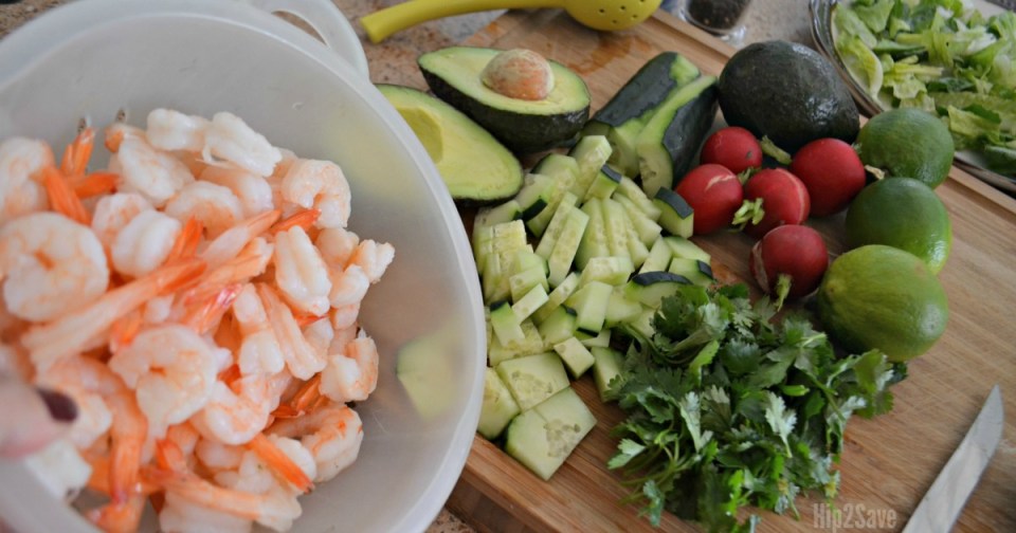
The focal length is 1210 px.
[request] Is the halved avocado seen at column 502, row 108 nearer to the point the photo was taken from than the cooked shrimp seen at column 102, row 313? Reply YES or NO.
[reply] NO
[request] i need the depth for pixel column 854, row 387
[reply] approximately 56.6 cm
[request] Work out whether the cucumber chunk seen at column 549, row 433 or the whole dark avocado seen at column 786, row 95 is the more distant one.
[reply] the whole dark avocado
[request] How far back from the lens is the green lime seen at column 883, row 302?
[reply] approximately 58.6 cm
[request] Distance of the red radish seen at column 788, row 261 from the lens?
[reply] approximately 61.9 cm
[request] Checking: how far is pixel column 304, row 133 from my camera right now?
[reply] approximately 53.2 cm
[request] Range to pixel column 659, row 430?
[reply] approximately 53.9 cm
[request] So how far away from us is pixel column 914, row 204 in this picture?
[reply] approximately 63.1 cm
